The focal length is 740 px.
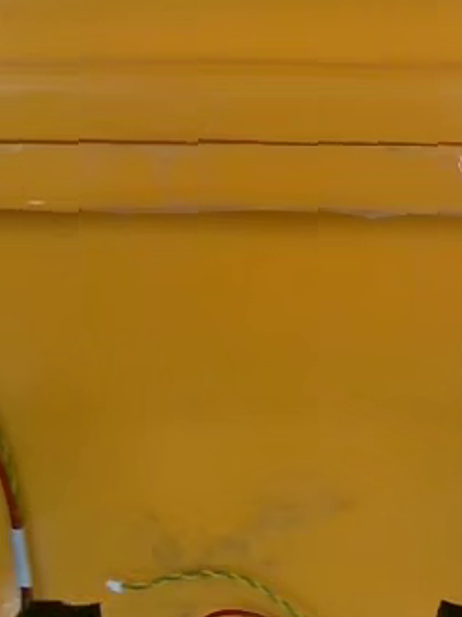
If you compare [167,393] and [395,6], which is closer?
[395,6]

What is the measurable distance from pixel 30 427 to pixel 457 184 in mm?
169

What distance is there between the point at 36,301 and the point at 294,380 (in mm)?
90

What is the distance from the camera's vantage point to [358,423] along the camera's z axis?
0.253m

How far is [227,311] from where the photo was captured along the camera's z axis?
245 millimetres

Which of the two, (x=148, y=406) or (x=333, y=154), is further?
(x=148, y=406)

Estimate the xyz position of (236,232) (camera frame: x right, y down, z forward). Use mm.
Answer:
(2, -24, 237)

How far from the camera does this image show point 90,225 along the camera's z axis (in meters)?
0.239

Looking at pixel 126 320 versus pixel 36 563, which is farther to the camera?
pixel 36 563

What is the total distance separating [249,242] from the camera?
0.780 feet

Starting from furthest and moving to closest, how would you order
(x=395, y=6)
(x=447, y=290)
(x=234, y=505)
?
(x=234, y=505) → (x=447, y=290) → (x=395, y=6)

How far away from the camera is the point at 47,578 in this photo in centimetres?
27.7

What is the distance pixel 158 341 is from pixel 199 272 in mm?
28

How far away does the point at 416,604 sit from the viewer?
27.0cm

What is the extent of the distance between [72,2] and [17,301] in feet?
0.318

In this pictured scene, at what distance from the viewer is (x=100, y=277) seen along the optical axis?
24.4cm

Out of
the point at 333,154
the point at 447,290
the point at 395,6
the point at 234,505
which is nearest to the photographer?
the point at 333,154

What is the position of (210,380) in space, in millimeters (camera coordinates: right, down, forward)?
(-7, 24, 252)

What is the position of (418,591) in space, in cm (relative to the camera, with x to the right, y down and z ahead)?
(6.8, 10.2, 26.9)

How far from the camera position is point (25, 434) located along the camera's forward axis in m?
0.262

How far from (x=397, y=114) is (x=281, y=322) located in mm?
98

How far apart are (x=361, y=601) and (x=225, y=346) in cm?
10.8

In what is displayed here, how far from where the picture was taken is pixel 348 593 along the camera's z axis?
0.888 feet
